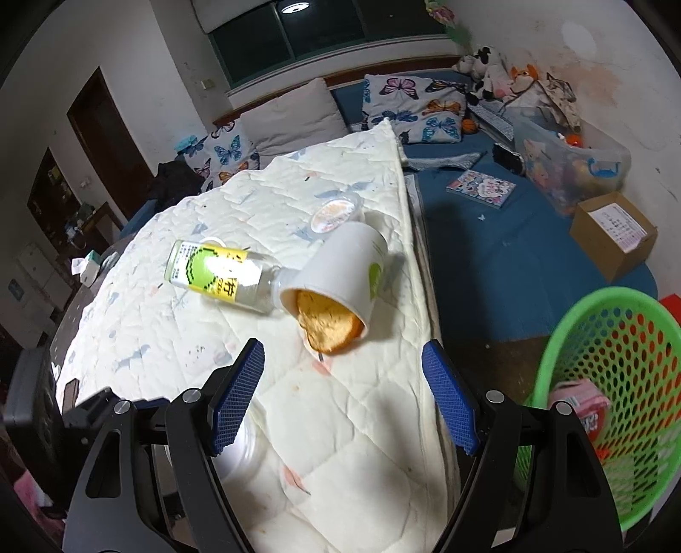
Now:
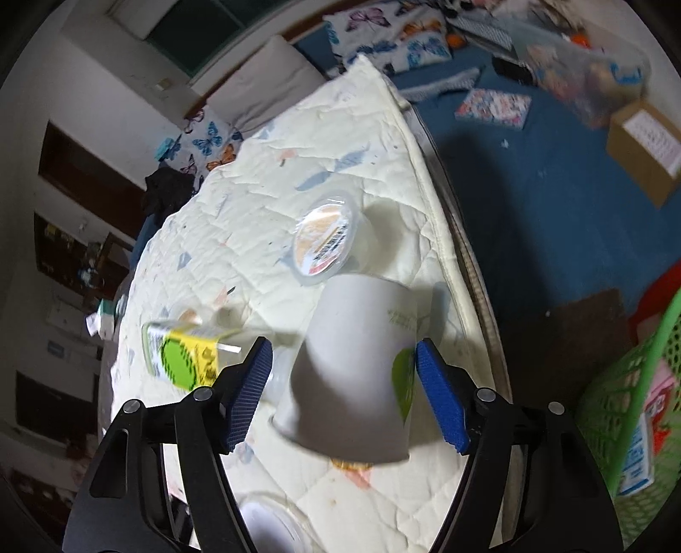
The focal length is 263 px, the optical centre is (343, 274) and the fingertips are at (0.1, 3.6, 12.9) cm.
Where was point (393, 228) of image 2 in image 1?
[377, 224]
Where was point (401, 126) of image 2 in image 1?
[398, 172]
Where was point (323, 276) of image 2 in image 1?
[329, 234]
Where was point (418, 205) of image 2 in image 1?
[396, 216]
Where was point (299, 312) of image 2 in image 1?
[302, 262]
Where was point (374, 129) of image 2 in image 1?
[380, 171]
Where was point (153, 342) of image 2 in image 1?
[184, 251]
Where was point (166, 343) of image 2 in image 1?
[199, 251]
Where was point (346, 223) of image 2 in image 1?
[350, 212]
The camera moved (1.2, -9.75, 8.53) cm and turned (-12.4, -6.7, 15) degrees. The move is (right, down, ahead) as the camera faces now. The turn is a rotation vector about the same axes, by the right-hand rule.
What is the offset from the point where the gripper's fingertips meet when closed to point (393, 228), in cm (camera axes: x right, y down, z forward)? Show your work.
Same point in image 1: (377, 224)
Lens distortion: small
With the camera's turn undone = (377, 224) rotated by (12.4, 6.7, -15) degrees = (389, 148)
Shift in y = 148 - 228 = -80 px
Pixels from centre = 148 - 274 = -126 px
Depth = (focal length * move down - pixels from centre * move ahead) / shift = (263 * (-9.75) - (-126) * 8.53) / (-80) = (-2564.25 - (-1074.78)) / (-80) = -1489.47 / (-80) = 18.6 cm
Right of the camera = (x - centre x) * depth / focal length = (393 - 343) * 18.6 / 263 = 3.5 cm
Down from the camera = (y - centre y) * depth / focal length = (228 - 274) * 18.6 / 263 = -3.3 cm
From the fingertips = (right, down, depth) - fingertips = (3.5, -3.3, 18.6) - (0.1, 3.6, 12.9) = (3.4, -6.9, 5.7) cm
Between the fingers? no
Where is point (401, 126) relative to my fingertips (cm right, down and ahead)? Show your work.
Same point in image 1: (398, 172)
Lens distortion: too large to triangulate
Depth: about 22.1 cm
Right of the camera: about 5.6 cm
Down from the camera: about -14.3 cm
From the fingertips = (right, down, depth) - fingertips = (5.6, -14.3, 22.1) - (0.1, 3.6, 12.9) = (5.5, -17.9, 9.2) cm
Between the fingers? no
